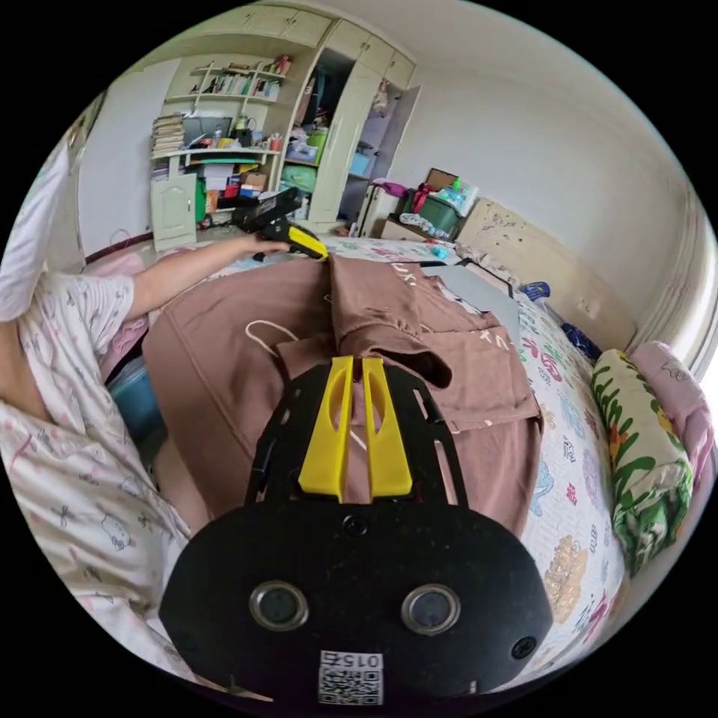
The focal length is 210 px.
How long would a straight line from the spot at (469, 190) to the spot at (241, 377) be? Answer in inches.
Estimated: 118 in.
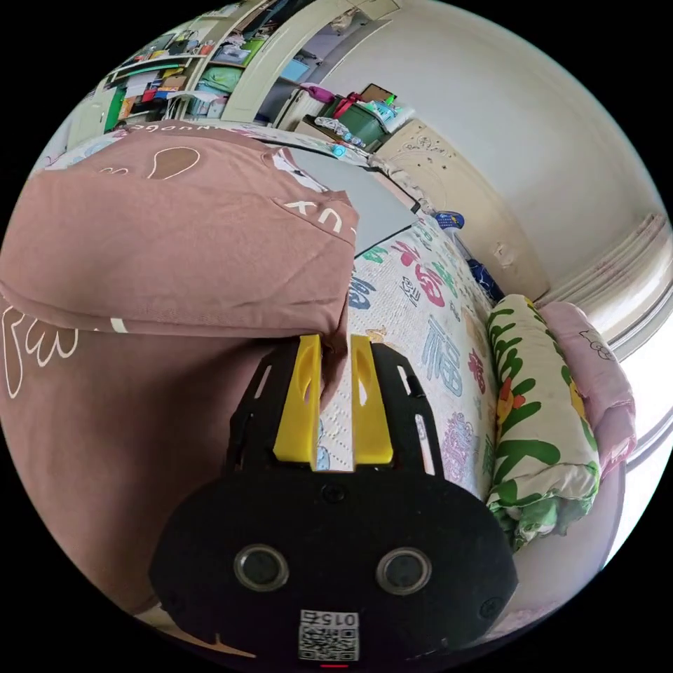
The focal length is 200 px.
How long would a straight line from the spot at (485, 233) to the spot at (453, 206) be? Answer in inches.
Estimated: 18 in.
